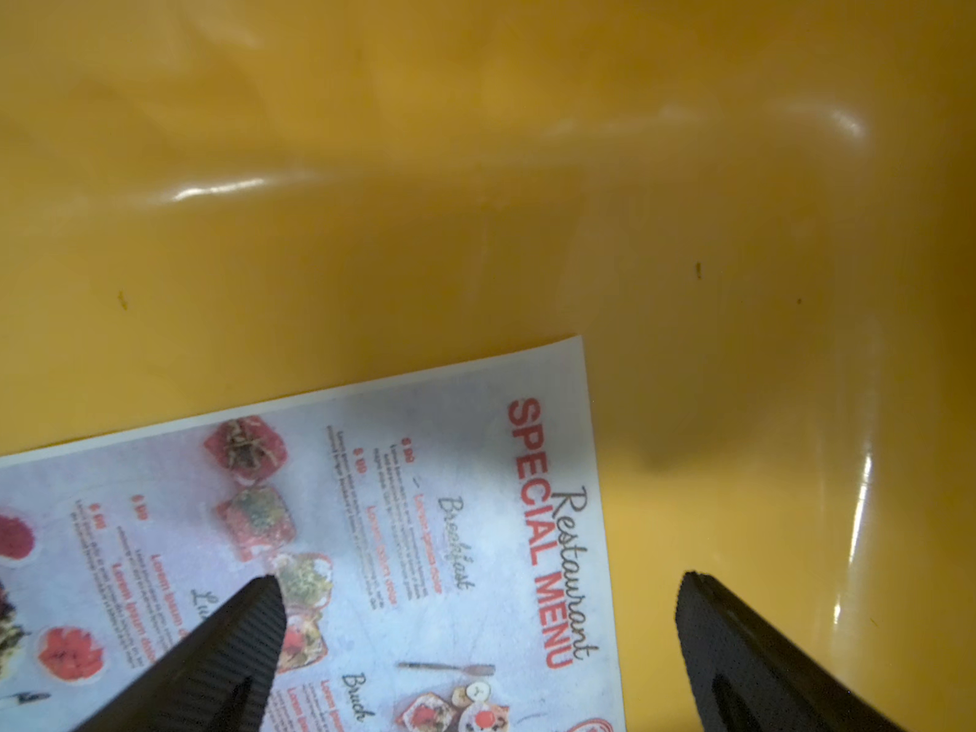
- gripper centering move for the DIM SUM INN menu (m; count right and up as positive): -0.018, 0.006
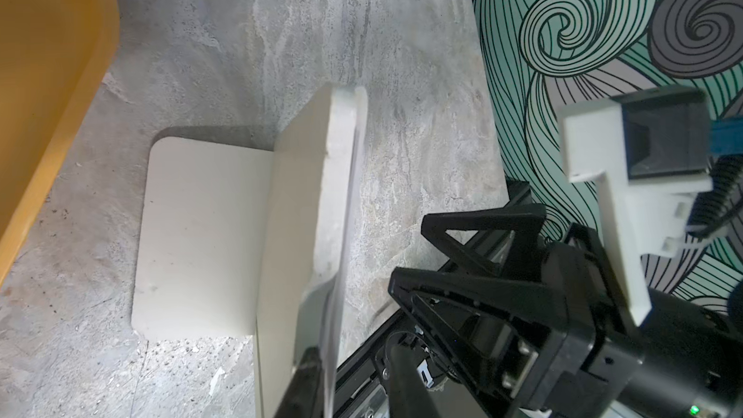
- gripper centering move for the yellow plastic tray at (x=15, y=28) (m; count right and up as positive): -0.212, 0.079
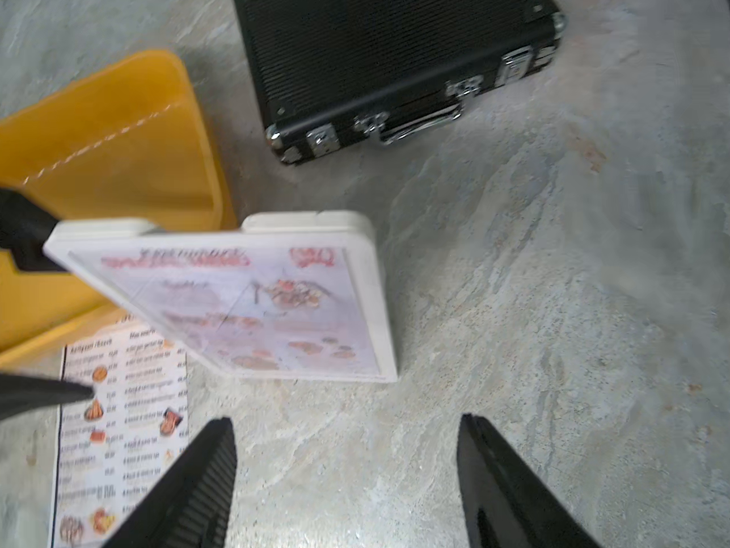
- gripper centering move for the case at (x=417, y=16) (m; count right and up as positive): 0.075, 0.089
